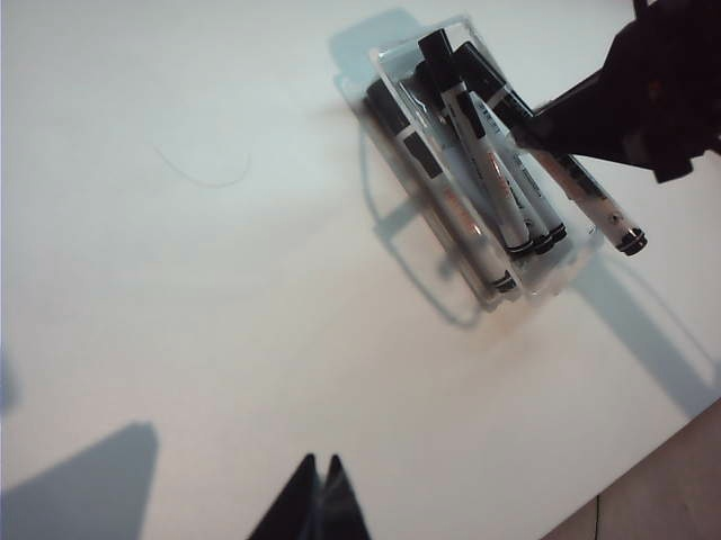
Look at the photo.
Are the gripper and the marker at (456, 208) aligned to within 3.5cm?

nope

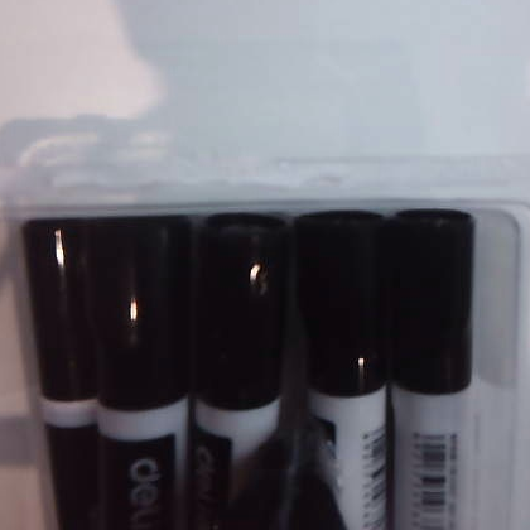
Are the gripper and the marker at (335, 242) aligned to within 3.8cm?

yep

